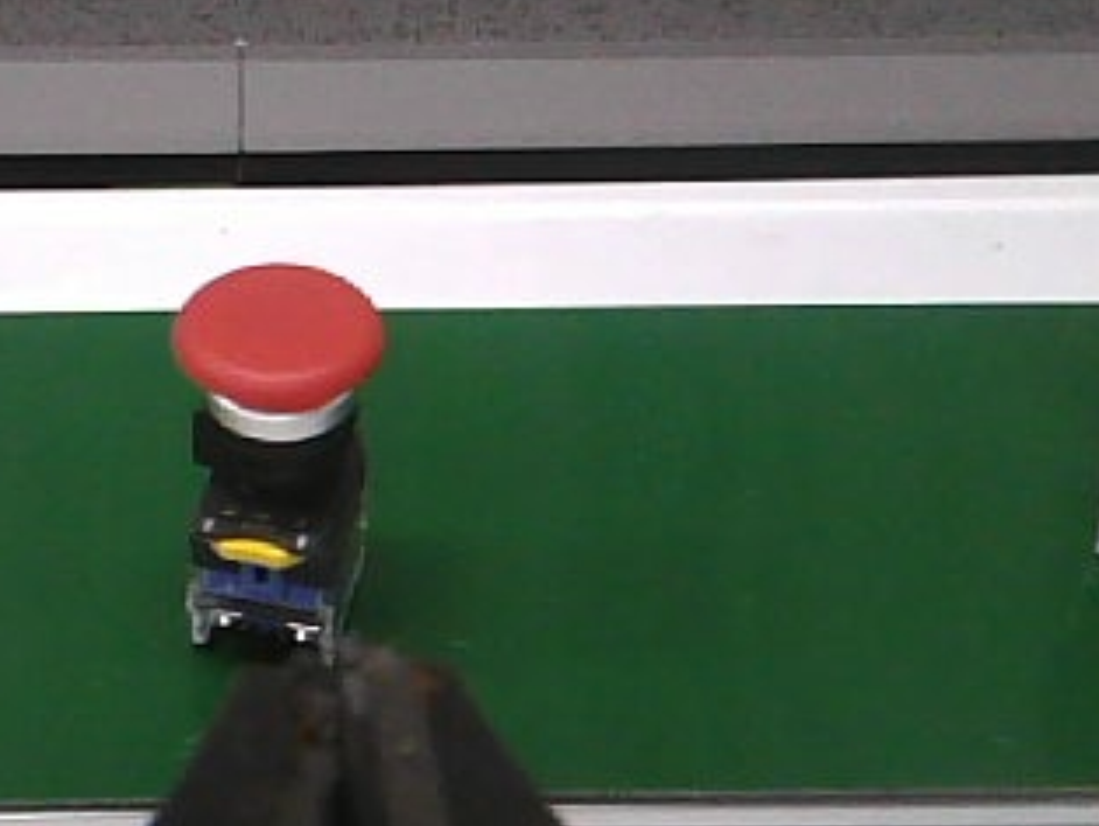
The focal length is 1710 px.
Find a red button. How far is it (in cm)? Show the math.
Location: (274, 337)
Edge pixels: (173, 339), (383, 339)
Size in pixels = 383 - 173 = 210 px
True size: about 3.9 cm
Depth = focal length * true size / size in pixels = 1710 * 3.9 / 210 = 31.8 cm
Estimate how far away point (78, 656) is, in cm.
34.5
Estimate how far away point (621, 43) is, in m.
0.570
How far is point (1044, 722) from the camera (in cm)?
33.5
